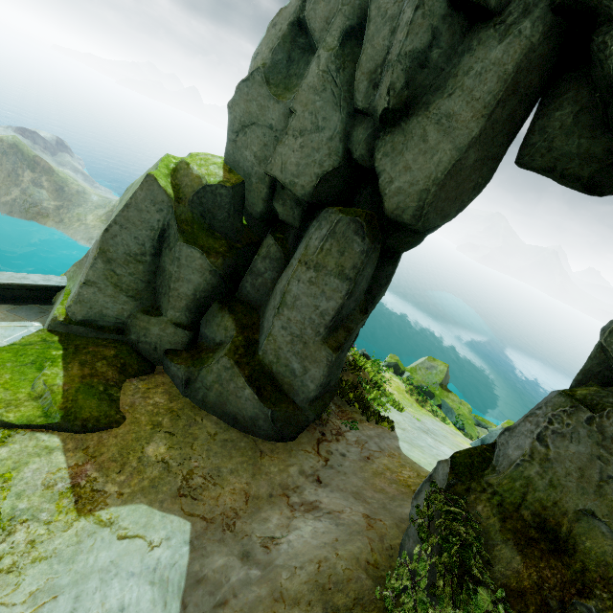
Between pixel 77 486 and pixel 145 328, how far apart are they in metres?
4.80

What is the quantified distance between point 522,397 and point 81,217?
3393 inches

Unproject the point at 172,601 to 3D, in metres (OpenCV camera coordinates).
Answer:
(-2.37, 5.24, 5.43)

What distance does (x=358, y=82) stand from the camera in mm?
7141

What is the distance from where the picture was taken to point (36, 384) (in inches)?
296

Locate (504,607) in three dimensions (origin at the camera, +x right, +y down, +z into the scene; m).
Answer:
(2.19, 3.34, 3.40)

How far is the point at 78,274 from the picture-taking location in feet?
36.0

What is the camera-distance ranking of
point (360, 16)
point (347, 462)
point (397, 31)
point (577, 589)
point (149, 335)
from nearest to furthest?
1. point (577, 589)
2. point (397, 31)
3. point (360, 16)
4. point (347, 462)
5. point (149, 335)

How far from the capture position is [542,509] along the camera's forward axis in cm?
400

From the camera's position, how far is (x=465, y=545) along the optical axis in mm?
3791

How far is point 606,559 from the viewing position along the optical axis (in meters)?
3.56

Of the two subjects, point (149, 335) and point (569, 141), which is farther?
point (149, 335)

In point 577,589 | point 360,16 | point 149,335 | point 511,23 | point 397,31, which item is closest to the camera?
point 577,589

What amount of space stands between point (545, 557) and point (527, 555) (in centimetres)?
21

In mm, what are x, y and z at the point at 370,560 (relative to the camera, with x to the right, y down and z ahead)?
(1112, 4440, 5352)

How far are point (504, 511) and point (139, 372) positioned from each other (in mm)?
9434

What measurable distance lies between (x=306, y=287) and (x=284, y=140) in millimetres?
4098

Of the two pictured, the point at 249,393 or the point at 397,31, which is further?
the point at 249,393

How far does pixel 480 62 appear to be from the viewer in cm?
573

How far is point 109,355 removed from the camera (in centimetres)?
916

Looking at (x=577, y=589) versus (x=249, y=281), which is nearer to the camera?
(x=577, y=589)

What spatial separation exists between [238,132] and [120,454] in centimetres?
953

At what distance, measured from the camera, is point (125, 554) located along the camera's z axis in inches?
225
